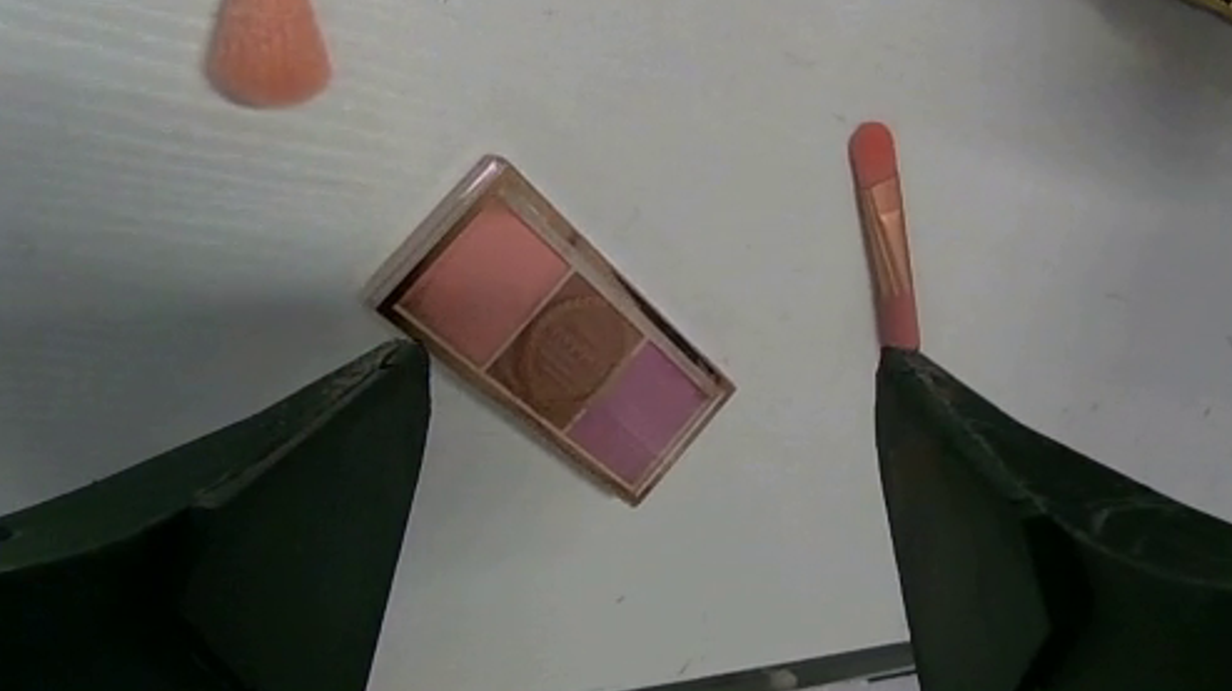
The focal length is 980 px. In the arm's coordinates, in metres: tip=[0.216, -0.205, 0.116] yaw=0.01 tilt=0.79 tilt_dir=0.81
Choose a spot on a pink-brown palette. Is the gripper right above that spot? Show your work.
Pink-brown palette: pixel (505, 293)
Going straight down, the gripper lands at: (412, 204)
Gap right in the picture: about 0.020 m
Gap up in the picture: about -0.024 m
Picture right, in the arm's axes = (cos(yaw), sin(yaw)) = (cos(0.01), sin(0.01)) = (1.000, 0.010)
Picture up, in the arm's axes = (-sin(yaw), cos(yaw)) = (-0.010, 1.000)
Move = gap right * picture right + gap up * picture up = 0.020 * (1.000, 0.010) + (-0.024) * (-0.010, 1.000) = (0.020, -0.024) m
Goal = tip + move = (0.216, -0.205) + (0.020, -0.024) = (0.236, -0.229) m
Distance to move = sqrt(0.020^2 + (-0.024)^2) = 0.031 m
Lined up (within 0.02 m)? 0.031 >= 0.02, so no
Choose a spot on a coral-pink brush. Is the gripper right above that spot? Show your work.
Coral-pink brush: pixel (270, 58)
Going straight down, the gripper lands at: (412, 204)
Gap right in the picture: about -0.028 m
Gap up in the picture: about 0.038 m
Picture right, in the arm's axes = (cos(yaw), sin(yaw)) = (cos(0.01), sin(0.01)) = (1.000, 0.010)
Picture up, in the arm's axes = (-sin(yaw), cos(yaw)) = (-0.010, 1.000)
Move = gap right * picture right + gap up * picture up = -0.028 * (1.000, 0.010) + 0.038 * (-0.010, 1.000) = (-0.028, 0.038) m
Goal = tip + move = (0.216, -0.205) + (-0.028, 0.038) = (0.188, -0.167) m
Distance to move = sqrt((-0.028)^2 + 0.038^2) = 0.047 m
Lined up (within 0.02 m)? 0.047 >= 0.02, so no
